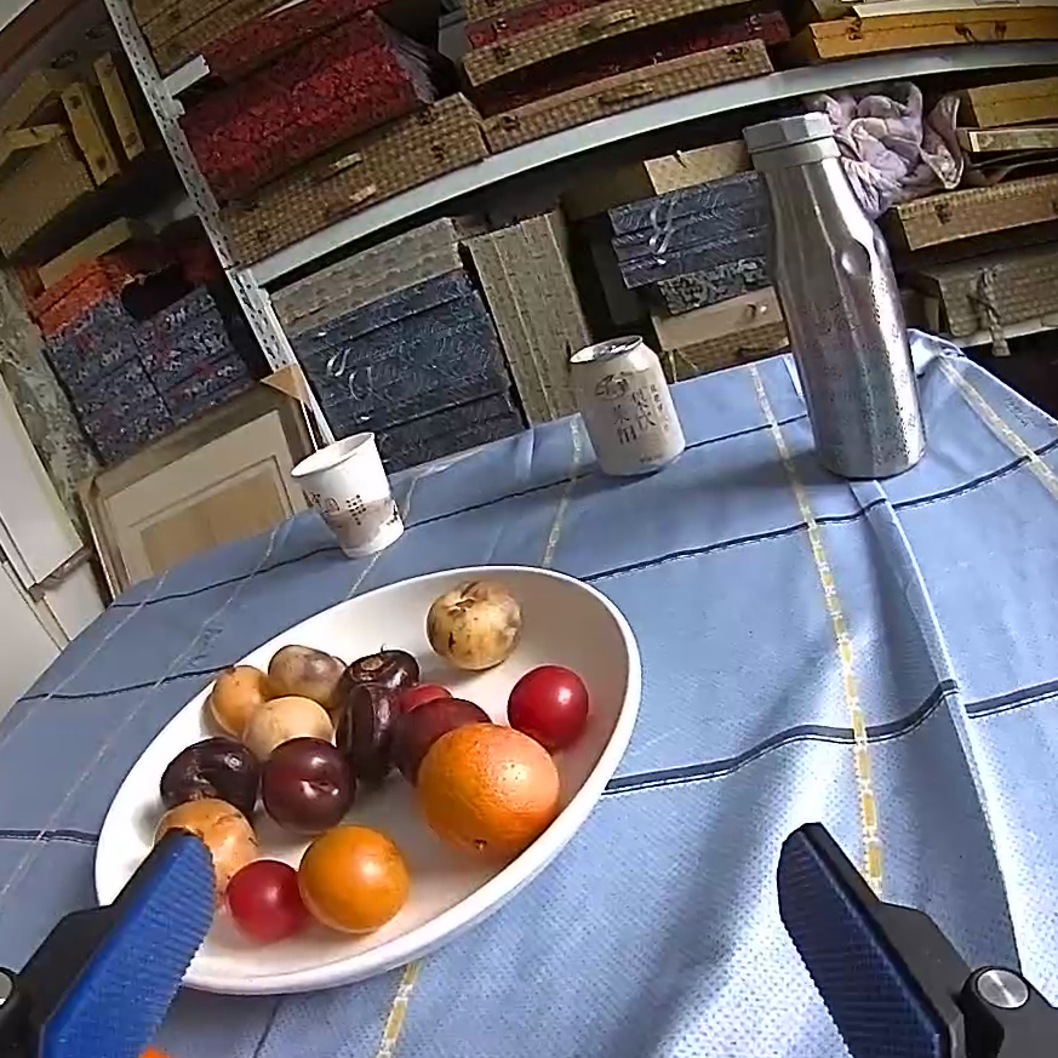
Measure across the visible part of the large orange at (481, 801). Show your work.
True span ≈ 4.3 cm
Opposite edges: (458, 847), (517, 730)
Span in pixels = √((517 - 458)² + (847 - 730)²) = 131 px
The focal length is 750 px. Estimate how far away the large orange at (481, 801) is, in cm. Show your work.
Distance from the camera = focal length × true span / span in pixels = 750 × 4.3 / 131 = 24.6 cm
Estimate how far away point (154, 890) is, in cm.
9.3
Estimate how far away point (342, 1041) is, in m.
0.217
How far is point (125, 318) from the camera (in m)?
1.457
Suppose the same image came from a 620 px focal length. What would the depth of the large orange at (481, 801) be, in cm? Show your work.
Distance from the camera = focal length × true span / span in pixels = 620 × 4.3 / 131 = 20.4 cm
